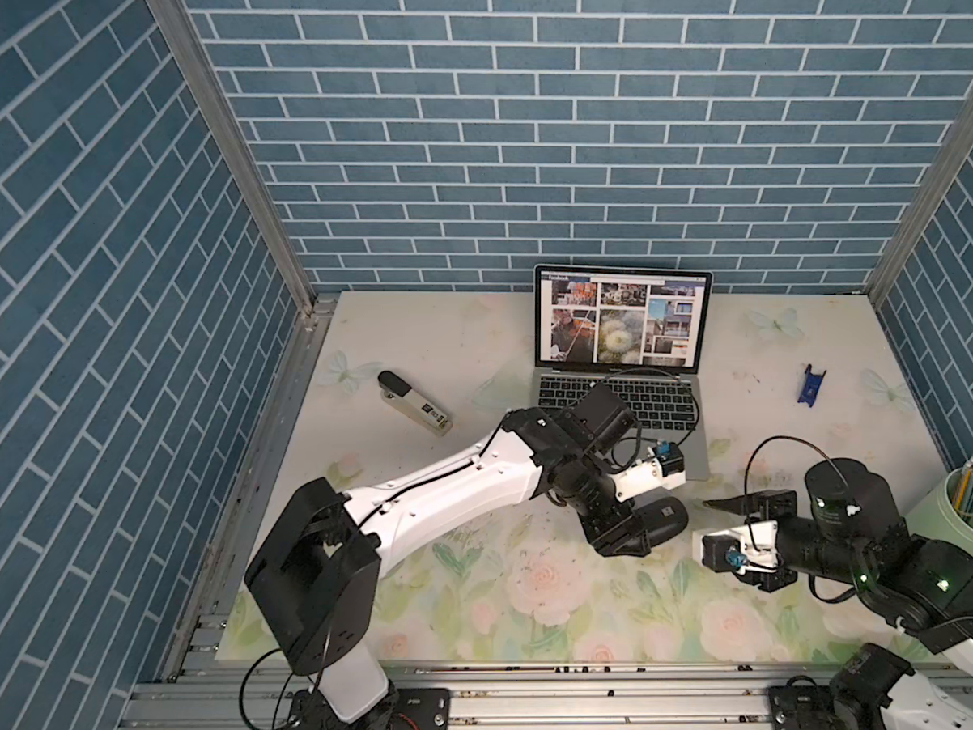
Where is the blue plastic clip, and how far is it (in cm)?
(813, 380), 108.3 cm
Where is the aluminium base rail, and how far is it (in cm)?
(503, 715), 77.0 cm
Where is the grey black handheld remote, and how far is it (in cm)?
(394, 389), 102.6 cm
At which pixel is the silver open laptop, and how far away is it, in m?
(646, 326), 1.048 m
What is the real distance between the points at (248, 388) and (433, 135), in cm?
55.5
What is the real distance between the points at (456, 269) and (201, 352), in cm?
48.2
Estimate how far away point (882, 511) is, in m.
0.538
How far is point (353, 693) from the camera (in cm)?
60.1
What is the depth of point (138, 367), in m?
0.784
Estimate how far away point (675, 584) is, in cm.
86.5
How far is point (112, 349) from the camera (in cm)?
73.3
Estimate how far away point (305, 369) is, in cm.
114.2
